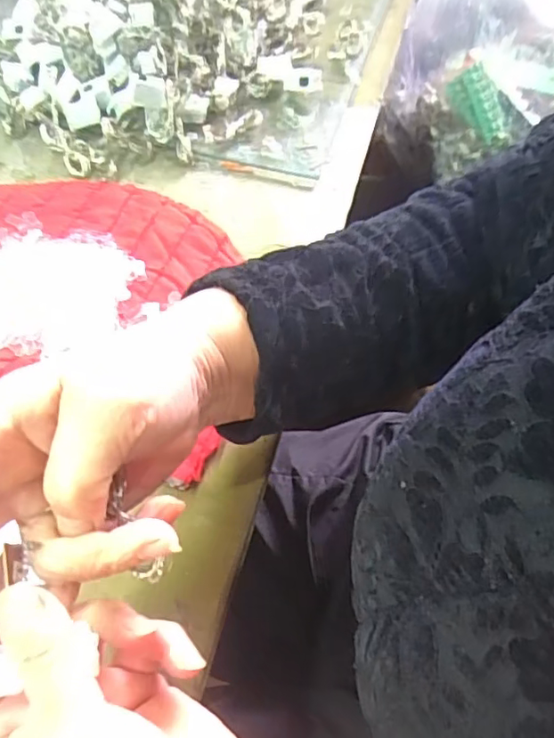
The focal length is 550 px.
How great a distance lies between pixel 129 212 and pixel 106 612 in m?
0.321

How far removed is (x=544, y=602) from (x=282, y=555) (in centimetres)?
26.0

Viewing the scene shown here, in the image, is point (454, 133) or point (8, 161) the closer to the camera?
point (8, 161)

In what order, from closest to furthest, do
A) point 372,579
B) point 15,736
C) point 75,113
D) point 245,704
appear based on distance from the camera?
point 15,736 → point 372,579 → point 245,704 → point 75,113

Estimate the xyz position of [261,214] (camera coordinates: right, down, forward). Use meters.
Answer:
(-0.017, -0.112, 0.454)

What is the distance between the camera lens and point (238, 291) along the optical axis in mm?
245

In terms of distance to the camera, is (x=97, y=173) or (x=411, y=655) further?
(x=97, y=173)

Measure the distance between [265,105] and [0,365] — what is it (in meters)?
0.324

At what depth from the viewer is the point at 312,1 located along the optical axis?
59.9 cm

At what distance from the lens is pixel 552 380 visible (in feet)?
0.595

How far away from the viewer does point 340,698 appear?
34.1 cm

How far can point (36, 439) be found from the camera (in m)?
0.176

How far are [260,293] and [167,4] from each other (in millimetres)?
374

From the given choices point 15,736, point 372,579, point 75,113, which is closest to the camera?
point 15,736

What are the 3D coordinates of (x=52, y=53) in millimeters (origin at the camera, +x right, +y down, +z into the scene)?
(-190, -254, 483)

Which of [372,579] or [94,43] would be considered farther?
[94,43]

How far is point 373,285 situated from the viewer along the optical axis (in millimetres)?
278

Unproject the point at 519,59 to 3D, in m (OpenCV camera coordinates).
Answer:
(0.217, -0.281, 0.636)

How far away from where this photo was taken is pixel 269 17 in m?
0.540

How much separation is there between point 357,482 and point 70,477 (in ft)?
0.964

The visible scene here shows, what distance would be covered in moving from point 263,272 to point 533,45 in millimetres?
500

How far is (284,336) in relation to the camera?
0.250m

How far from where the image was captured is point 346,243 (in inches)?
11.41
